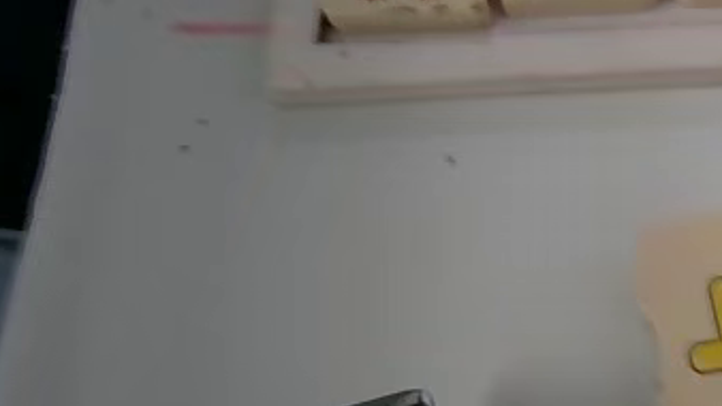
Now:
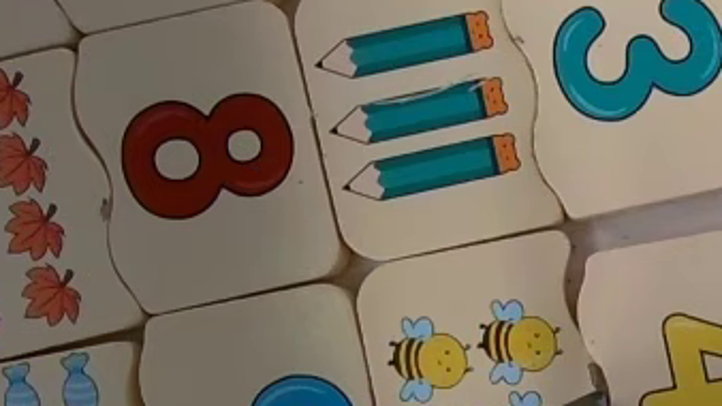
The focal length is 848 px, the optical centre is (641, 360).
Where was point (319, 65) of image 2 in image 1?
out of view
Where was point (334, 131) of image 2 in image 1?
out of view
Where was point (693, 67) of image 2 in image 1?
out of view
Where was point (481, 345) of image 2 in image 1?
out of view
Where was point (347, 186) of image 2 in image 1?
out of view
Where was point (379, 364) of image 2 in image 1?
out of view
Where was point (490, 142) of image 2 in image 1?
out of view
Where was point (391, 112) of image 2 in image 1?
out of view
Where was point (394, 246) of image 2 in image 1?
out of view
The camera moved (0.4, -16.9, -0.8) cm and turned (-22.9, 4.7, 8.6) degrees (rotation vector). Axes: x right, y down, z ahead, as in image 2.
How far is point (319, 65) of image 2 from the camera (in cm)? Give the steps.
Match in image 1: out of view, so can't triangulate
Depth by eye ≈ 10.5 cm
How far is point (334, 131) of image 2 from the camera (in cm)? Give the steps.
Match in image 1: out of view, so can't triangulate
Depth by eye ≈ 10.5 cm
